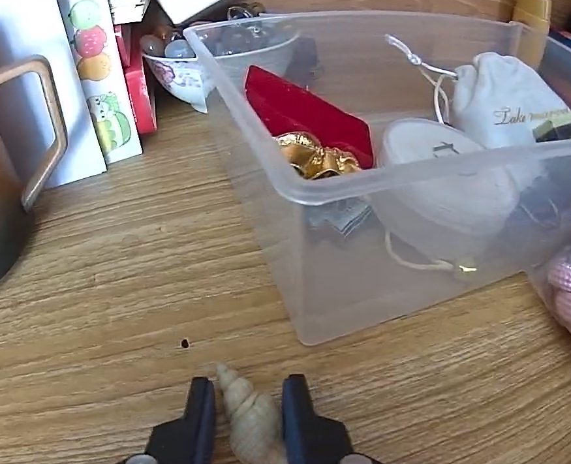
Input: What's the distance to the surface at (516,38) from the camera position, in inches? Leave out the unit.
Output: 10.0
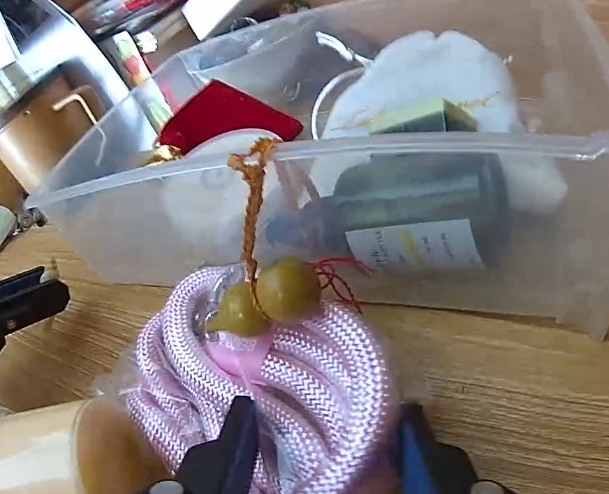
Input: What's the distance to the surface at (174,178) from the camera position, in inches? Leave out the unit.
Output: 5.4
